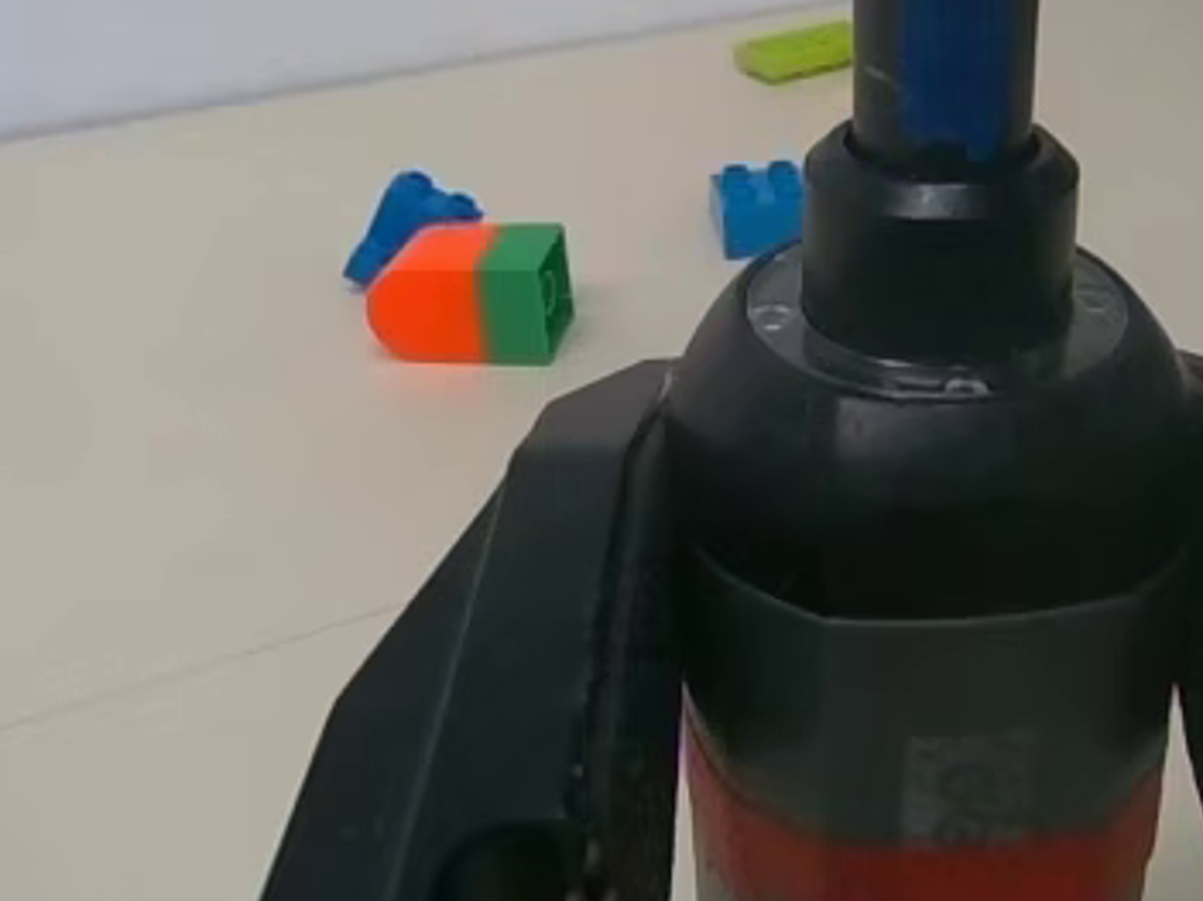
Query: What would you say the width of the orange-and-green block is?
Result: about 2.2 inches
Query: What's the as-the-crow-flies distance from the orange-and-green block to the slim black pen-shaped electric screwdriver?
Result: about 12.3 inches
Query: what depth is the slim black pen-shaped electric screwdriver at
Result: about 2.9 inches
